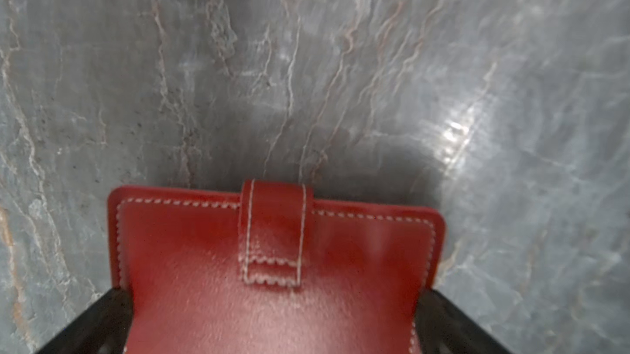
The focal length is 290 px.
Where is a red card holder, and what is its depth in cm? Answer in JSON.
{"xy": [273, 281], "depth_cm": 9.1}
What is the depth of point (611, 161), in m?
0.086
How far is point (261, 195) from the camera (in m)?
0.090
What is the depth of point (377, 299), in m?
0.091
